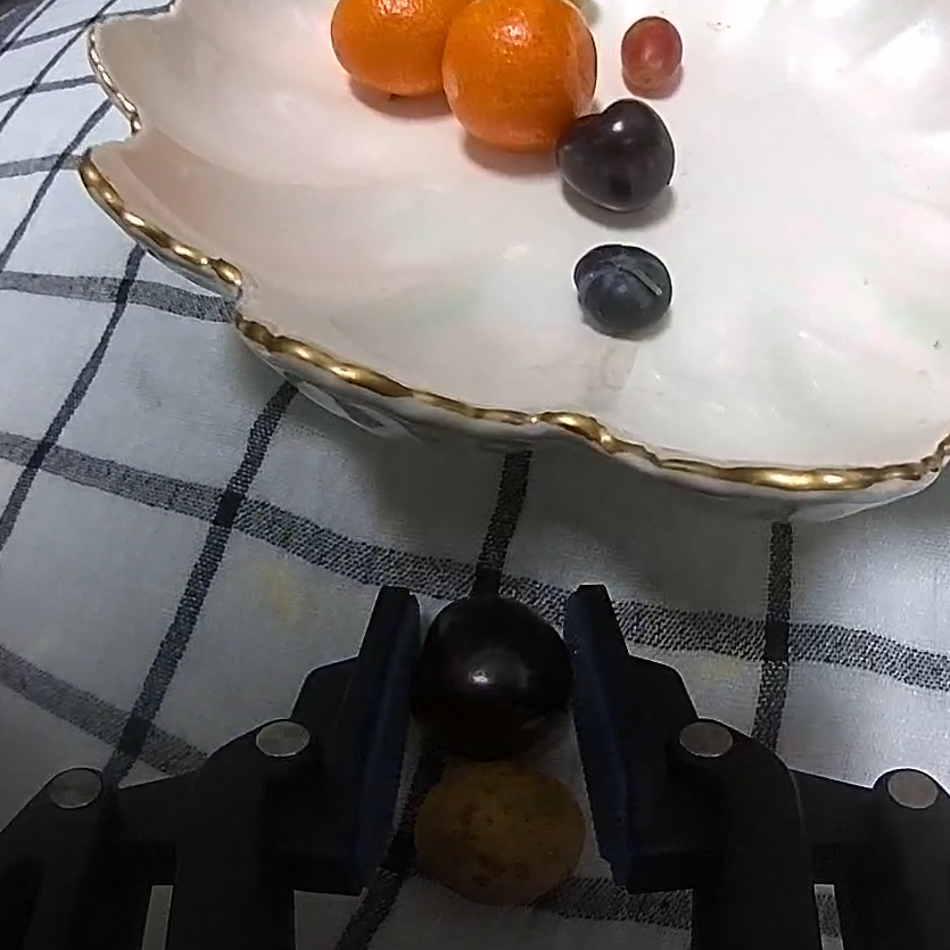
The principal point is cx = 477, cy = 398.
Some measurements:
Input: quick one: x, y, z of the glossy dark round plum from the camera in mm? axes x right, y down, z forward.
Output: (0, 40, 106)
Input: Please state where the red grape is relative to the camera as three numbers (x, y, z) in mm, using axes x right, y down, z forward.
Output: (47, -110, 185)
Input: Compute the position of the blueberry relative to the camera in mm. Axis convention: x right, y down, z forward.
Output: (28, -28, 145)
